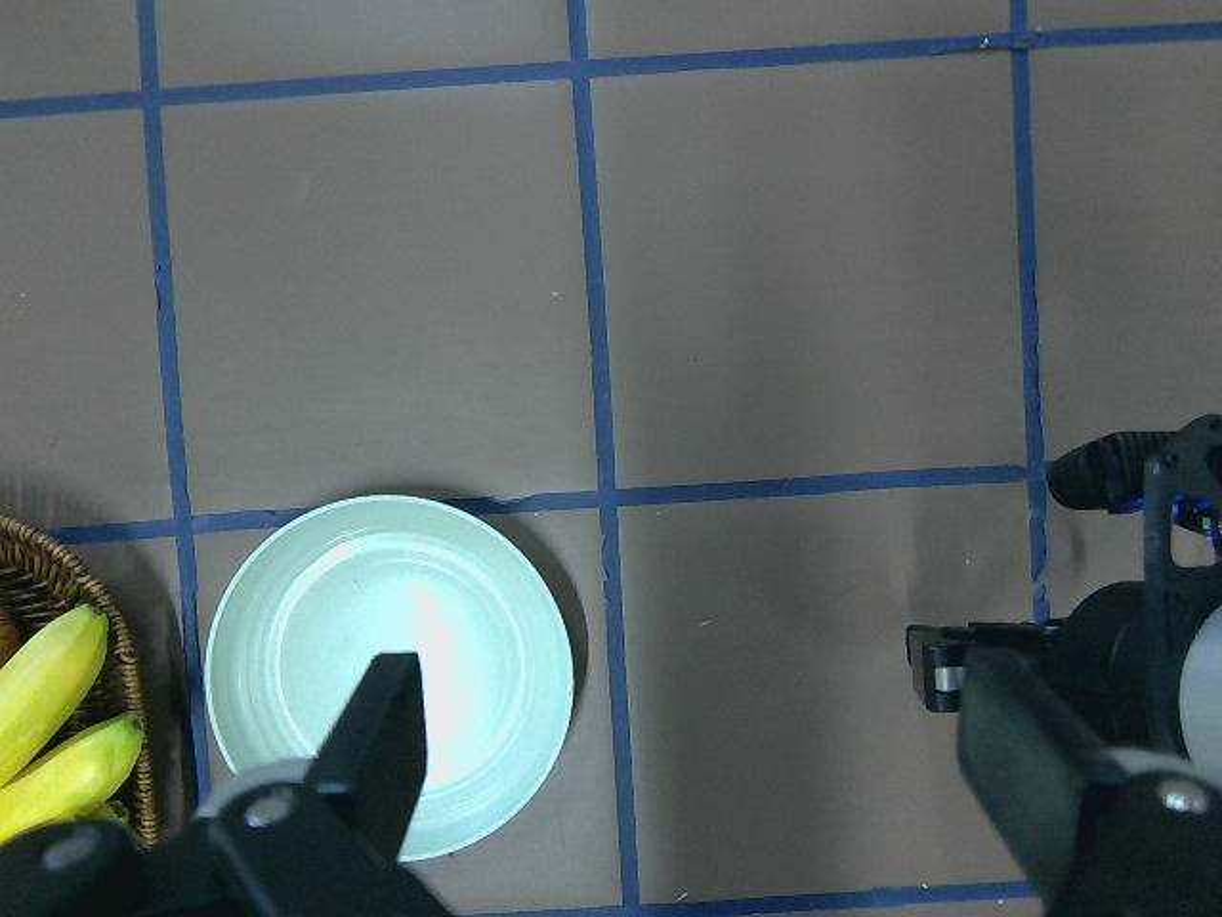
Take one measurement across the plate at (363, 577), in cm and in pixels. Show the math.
Real size ≈ 19.7 cm
Opposite edges: (234, 580), (558, 751)
Apparent size = √((558 − 234)² + (751 − 580)²) = 366 px
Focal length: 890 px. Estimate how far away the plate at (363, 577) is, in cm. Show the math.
Depth = focal length × real size ÷ apparent size = 890 × 19.7 ÷ 366 = 47.9 cm
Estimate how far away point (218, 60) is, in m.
0.493
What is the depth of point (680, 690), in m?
0.503
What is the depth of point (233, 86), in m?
0.494
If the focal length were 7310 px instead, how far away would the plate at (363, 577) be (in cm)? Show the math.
Depth = focal length × real size ÷ apparent size = 7310 × 19.7 ÷ 366 = 393.5 cm
